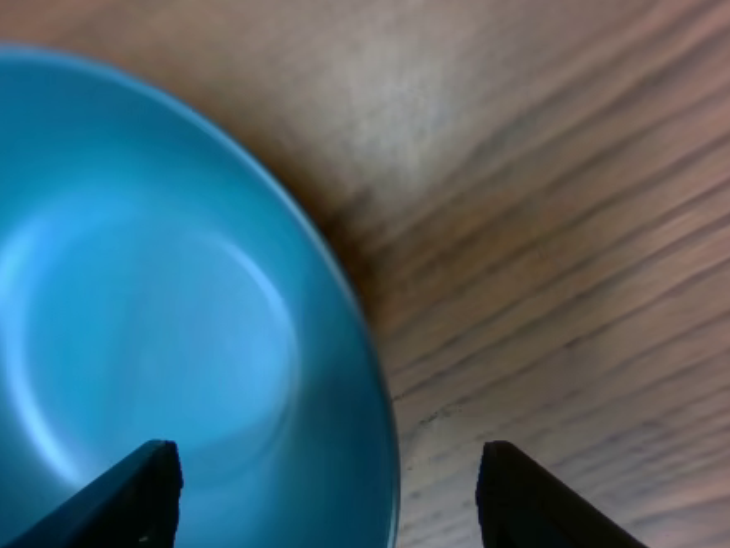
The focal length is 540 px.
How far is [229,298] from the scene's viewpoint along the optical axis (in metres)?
0.168

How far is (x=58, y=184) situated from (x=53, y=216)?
12 millimetres

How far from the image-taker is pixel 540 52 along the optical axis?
147mm

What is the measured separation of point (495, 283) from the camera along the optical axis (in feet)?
0.520

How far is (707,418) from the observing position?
15.8 centimetres

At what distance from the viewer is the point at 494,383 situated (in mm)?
163

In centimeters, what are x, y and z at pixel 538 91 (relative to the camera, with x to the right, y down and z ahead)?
(4.6, -4.9, 14.9)

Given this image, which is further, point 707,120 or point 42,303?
point 42,303

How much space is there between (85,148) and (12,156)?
22 millimetres

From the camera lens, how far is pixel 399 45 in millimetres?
151

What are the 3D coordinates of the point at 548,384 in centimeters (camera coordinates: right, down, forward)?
(5.3, 3.2, 16.1)

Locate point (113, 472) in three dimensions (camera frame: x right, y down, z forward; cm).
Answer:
(-3.7, 2.9, 7.6)

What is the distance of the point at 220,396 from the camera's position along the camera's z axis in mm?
174

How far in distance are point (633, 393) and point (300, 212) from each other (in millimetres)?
108

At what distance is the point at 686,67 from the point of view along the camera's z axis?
0.144 meters

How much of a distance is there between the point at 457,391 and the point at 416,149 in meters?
0.073

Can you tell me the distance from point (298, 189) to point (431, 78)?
4.9cm

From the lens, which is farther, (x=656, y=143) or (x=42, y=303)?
(x=42, y=303)

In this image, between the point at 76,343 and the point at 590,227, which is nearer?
the point at 590,227

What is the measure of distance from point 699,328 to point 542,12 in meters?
0.095

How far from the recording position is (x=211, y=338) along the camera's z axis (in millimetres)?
171
